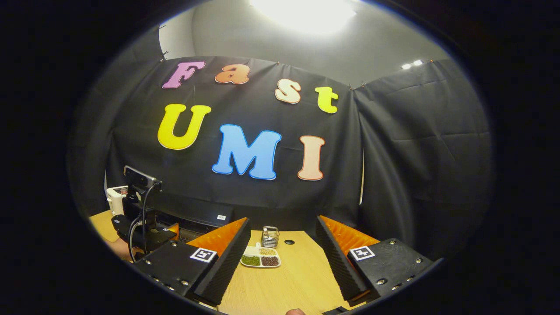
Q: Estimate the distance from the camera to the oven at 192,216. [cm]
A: 37
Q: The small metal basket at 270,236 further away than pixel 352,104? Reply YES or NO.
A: NO
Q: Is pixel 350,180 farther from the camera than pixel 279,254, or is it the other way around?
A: pixel 350,180
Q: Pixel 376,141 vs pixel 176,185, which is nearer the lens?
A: pixel 176,185
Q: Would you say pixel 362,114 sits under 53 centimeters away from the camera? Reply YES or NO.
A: NO
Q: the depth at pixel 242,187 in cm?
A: 69
